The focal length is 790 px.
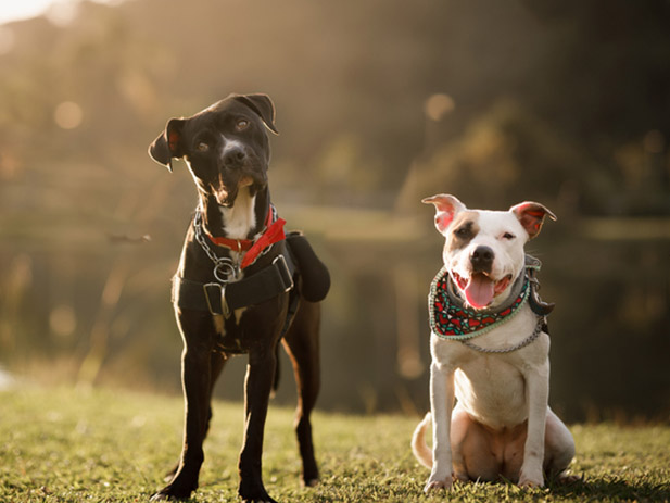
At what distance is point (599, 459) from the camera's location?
6.57 m

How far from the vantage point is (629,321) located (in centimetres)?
2355

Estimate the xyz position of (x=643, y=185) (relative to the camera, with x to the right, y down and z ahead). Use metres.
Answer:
(23.59, -5.06, 60.14)

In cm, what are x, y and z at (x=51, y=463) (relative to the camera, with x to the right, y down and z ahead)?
(-246, 184, 685)

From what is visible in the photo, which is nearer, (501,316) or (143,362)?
(501,316)

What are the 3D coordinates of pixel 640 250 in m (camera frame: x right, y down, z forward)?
(15.69, -0.05, 40.43)

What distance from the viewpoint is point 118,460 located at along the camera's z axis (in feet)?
23.7

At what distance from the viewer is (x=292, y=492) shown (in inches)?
223

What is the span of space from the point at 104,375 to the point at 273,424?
710 centimetres

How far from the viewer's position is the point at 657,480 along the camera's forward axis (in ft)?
16.5

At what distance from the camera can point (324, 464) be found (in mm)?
6746

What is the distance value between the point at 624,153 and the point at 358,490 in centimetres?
6838

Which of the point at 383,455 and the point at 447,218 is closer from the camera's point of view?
the point at 447,218

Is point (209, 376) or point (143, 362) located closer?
point (209, 376)

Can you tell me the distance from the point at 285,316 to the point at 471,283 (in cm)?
122

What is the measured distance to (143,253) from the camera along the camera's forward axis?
30.4m

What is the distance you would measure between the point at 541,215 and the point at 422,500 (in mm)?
1874

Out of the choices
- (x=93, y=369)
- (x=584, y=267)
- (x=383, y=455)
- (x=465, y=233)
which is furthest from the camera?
(x=584, y=267)

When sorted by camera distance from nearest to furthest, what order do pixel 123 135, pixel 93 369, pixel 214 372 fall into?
pixel 214 372, pixel 93 369, pixel 123 135

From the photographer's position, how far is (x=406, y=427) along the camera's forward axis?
9.84 m

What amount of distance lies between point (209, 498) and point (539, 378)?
222cm

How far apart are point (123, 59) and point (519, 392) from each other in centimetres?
4321

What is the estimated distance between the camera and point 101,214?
40389 mm
